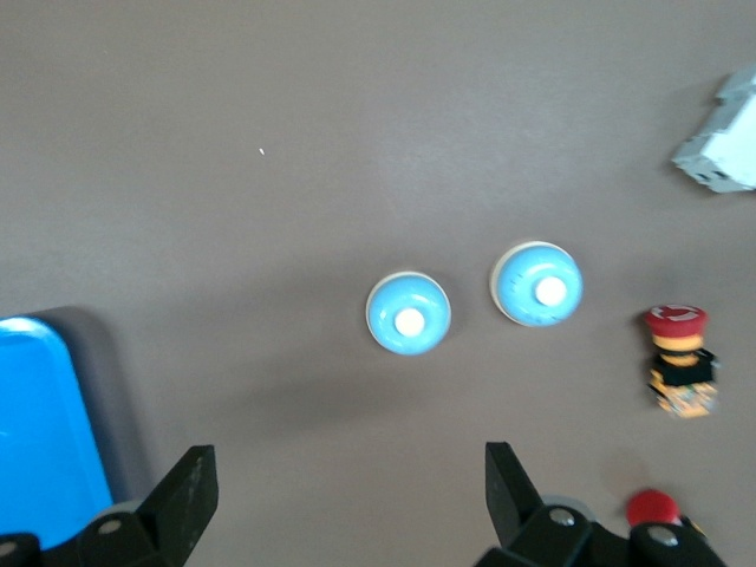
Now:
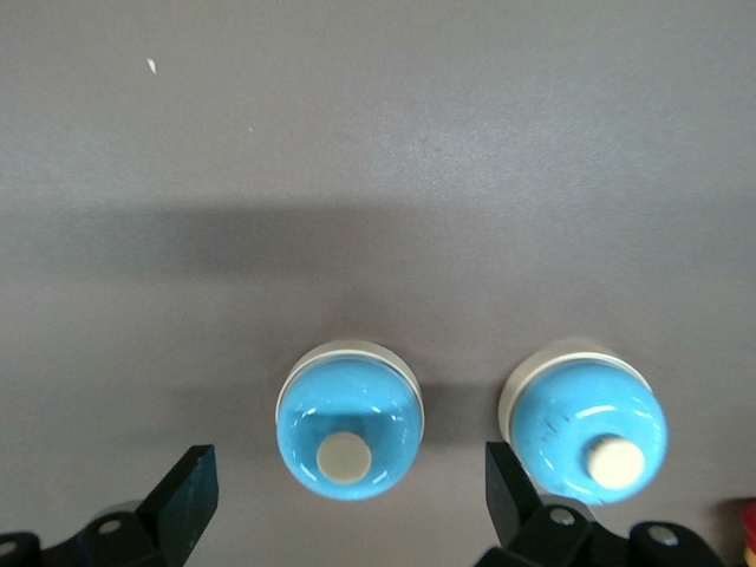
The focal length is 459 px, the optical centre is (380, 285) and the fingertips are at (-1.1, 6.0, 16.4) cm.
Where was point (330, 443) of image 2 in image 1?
[400, 316]
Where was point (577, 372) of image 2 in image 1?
[523, 253]
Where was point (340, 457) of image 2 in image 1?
[408, 322]
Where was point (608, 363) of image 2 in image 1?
[541, 245]
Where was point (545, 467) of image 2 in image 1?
[515, 305]
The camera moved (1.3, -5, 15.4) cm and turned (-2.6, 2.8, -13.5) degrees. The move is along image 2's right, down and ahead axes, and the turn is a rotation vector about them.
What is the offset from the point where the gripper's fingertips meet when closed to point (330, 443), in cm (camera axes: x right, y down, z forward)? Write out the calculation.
Same point in image 1: (400, 316)
Lens distortion: small
Corrected for the turn = (400, 316) rotated by (2.6, -2.8, 13.5) degrees = (372, 296)
Disparity in y = 296 - 443 = -147 px
Pixels from centre = 296 - 285 = 11 px
Depth = (focal length * move down - pixels from centre * move ahead) / disparity = (459 * (-5) - 11 * 15.4) / (-147) = (-2295 - 169.4) / (-147) = -2464.4 / (-147) = 16.8 cm
Right of the camera = (x - centre x) * depth / focal length = (330 - 380) * 16.8 / 459 = -1.8 cm
Down from the camera = (y - centre y) * depth / focal length = (443 - 285) * 16.8 / 459 = 5.8 cm
From the fingertips = (right, down, depth) - fingertips = (-1.8, 5.8, 16.8) - (-1.1, 6.0, 16.4) = (-0.7, -0.2, 0.4) cm
Between the fingers? yes
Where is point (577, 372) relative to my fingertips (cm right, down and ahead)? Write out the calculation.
Same point in image 1: (523, 253)
Lens distortion: small
Corrected for the turn = (523, 253) rotated by (2.6, -2.8, 13.5) degrees = (505, 264)
Disparity in y = 264 - 372 = -108 px
Pixels from centre = 264 - 285 = -21 px
Depth = (focal length * move down - pixels from centre * move ahead) / disparity = (459 * (-5) - (-21) * 15.4) / (-108) = (-2295 - (-323.4)) / (-108) = -1971.6 / (-108) = 18.3 cm
Right of the camera = (x - centre x) * depth / focal length = (577 - 380) * 18.3 / 459 = 7.9 cm
Down from the camera = (y - centre y) * depth / focal length = (372 - 285) * 18.3 / 459 = 3.5 cm
From the fingertips = (right, down, depth) - fingertips = (7.9, 3.5, 18.3) - (-1.1, 6.0, 16.4) = (9.0, -2.5, 1.9) cm
Between the fingers? no
